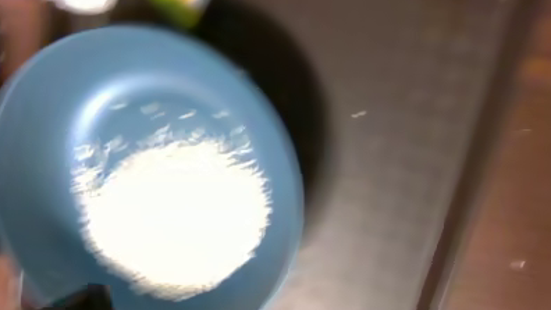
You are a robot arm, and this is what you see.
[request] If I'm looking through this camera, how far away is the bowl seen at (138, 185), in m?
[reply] Approximately 0.330 metres.
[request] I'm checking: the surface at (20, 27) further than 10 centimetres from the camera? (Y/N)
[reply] Y.
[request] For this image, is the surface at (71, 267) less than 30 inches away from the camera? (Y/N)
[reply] Y.
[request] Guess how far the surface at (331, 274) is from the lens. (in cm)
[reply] Approximately 31.4 centimetres.
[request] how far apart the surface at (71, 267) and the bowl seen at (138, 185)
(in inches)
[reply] Approximately 2.9 inches.
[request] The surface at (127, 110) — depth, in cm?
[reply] Approximately 32.1 centimetres.
